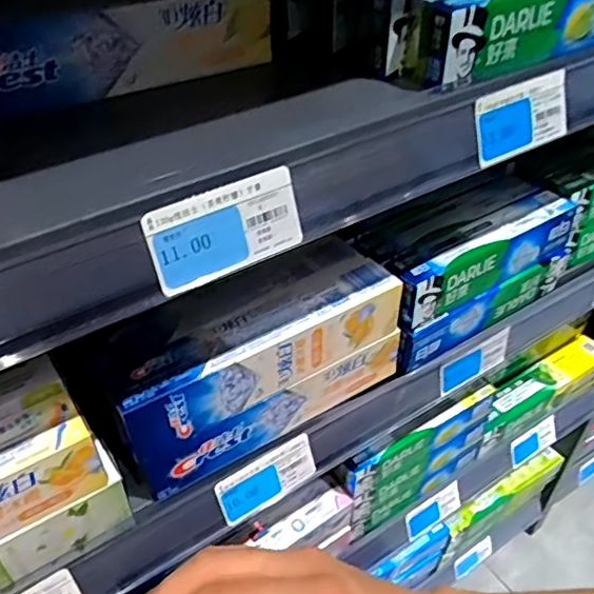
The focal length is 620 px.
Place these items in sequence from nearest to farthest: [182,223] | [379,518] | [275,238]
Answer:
[182,223] < [275,238] < [379,518]

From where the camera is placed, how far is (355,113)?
0.381 metres

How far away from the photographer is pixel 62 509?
347mm

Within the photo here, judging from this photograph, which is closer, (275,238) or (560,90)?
(275,238)

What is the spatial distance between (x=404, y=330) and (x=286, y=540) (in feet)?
0.757

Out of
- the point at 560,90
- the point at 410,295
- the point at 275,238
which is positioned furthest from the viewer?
the point at 410,295

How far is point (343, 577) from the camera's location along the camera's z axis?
0.969 ft

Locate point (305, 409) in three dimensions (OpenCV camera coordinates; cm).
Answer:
(0.7, 8.5, 46.4)

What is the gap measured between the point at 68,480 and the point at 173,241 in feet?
0.509

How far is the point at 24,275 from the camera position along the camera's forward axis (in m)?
0.306

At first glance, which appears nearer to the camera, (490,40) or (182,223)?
(182,223)

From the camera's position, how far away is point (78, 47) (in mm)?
352

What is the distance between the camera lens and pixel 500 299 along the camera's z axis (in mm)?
542

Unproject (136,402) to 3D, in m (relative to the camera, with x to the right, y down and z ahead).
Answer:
(-0.095, 0.062, 0.359)

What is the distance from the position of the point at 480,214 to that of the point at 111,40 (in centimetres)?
31.9

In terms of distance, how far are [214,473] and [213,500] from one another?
0.021m

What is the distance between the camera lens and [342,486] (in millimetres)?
602

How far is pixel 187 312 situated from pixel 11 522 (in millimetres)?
166

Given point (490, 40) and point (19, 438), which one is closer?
point (19, 438)

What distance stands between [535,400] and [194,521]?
49.6cm

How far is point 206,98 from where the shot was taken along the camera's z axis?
17.89 inches

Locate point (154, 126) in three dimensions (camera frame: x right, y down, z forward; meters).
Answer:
(-0.104, -0.124, 0.456)

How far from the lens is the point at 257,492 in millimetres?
451
